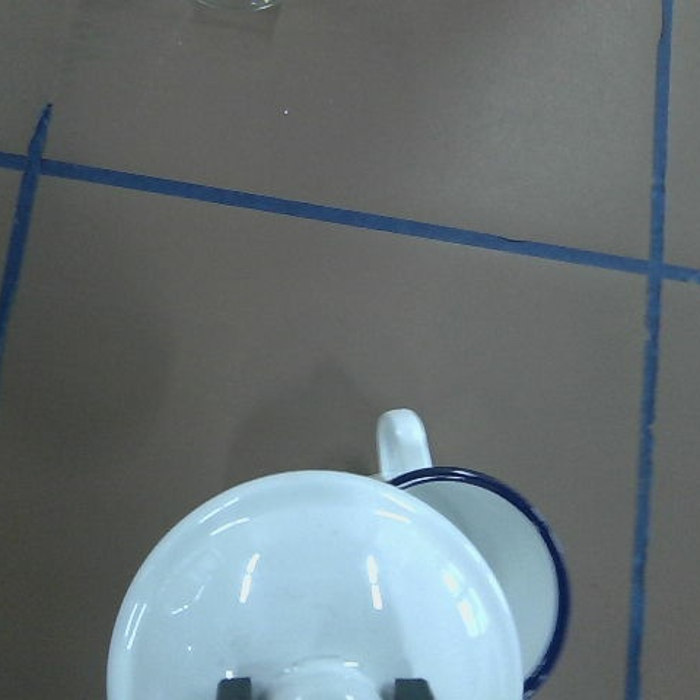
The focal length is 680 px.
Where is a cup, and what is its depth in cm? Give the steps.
Pixel: (506, 531)
Edges: (404, 408), (560, 647)
Size in pixels = √((560 - 404)² + (647 - 408)²) = 285 px
Real size ≈ 13.3 cm
Distance from the camera = focal length × real size / size in pixels = 680 × 13.3 / 285 = 31.7 cm
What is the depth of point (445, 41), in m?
0.442
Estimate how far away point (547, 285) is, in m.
0.428
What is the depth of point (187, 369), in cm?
40.5
